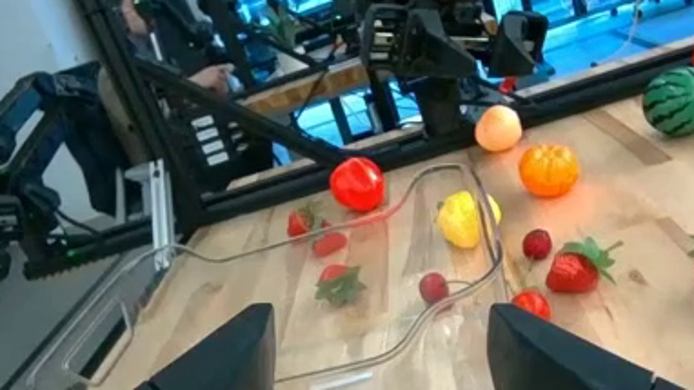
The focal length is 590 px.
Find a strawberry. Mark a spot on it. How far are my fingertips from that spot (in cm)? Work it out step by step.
Where the fingertips would meet: at (396, 328), depth: about 10.9 cm
Strawberry: at (584, 260), depth: about 38.8 cm
Ahead = object depth - fingertip depth = 38.8 - 10.9 = 27.9 cm
Right of the fingertips: about 15.2 cm
Down from the fingertips: about 0.3 cm
Distance = sqrt(ahead^2 + right^2 + down^2) = sqrt(27.9^2 + 15.2^2 + 0.3^2) = 31.8 cm
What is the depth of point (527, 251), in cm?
44.8
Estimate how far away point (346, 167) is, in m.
0.66
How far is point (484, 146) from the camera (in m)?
0.68
